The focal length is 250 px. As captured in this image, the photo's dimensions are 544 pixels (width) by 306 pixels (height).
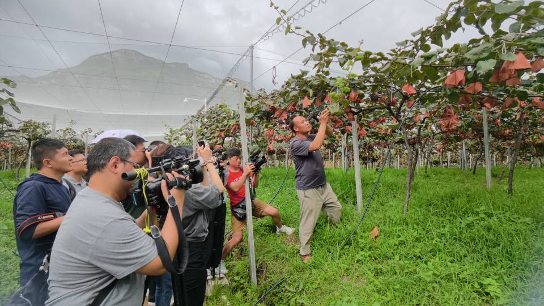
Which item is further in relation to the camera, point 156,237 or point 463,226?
point 463,226

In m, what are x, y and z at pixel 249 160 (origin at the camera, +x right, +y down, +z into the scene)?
(-0.25, 0.08, 2.81)

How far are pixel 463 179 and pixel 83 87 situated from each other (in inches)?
487

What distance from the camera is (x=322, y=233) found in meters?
3.01

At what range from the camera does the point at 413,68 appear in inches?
75.0

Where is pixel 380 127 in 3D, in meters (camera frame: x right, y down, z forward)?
(2.62, -0.62, 6.07)

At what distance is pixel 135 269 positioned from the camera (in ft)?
3.32

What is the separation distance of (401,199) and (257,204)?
7.02ft

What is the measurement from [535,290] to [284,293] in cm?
188

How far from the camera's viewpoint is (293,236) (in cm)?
338

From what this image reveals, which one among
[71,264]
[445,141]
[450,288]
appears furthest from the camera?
[445,141]

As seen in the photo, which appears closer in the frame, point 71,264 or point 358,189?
point 71,264

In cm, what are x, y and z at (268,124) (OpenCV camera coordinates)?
(-6, -45, 392)

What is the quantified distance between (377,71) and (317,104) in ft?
2.38

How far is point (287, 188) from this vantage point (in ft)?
19.1

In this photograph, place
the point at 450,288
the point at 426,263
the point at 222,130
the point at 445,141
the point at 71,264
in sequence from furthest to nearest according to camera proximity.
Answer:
the point at 445,141, the point at 222,130, the point at 426,263, the point at 450,288, the point at 71,264

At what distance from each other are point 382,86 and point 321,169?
118 cm

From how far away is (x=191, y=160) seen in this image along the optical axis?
1.52 meters

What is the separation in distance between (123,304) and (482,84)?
2680mm

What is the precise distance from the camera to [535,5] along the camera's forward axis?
4.59 feet

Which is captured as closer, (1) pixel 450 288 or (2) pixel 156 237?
(2) pixel 156 237

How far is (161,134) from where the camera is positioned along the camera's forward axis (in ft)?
57.6

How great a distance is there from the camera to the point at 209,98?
9.59m
